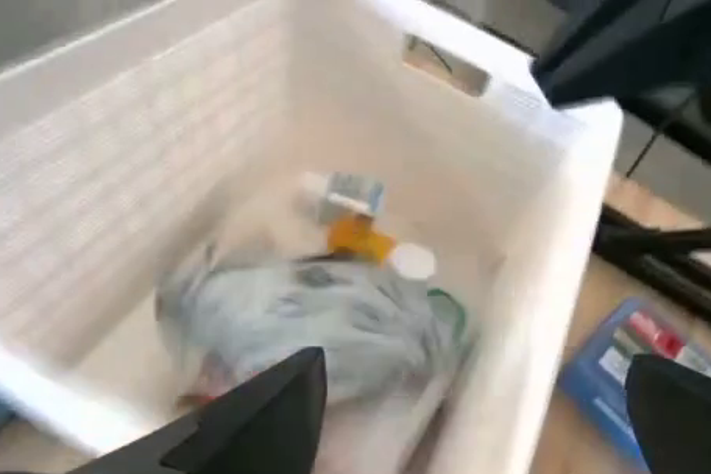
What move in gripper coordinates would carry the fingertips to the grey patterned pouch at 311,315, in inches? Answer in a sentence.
Shift 3.3in left, 2.7in down and 7.2in forward.
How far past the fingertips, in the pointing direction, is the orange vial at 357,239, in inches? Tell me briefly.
13.5in.
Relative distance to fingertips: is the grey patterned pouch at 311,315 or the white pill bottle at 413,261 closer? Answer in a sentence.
The grey patterned pouch is nearer.
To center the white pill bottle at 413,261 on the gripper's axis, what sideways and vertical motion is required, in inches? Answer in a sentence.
It's 1.0in left and 2.7in down.
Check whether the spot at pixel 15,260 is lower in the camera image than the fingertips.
No.
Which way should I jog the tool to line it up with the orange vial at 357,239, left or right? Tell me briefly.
Left, that's it.
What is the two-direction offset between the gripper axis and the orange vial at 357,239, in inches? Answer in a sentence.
Move the gripper 3.1in left and 2.5in down.
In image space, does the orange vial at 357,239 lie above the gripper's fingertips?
Yes.
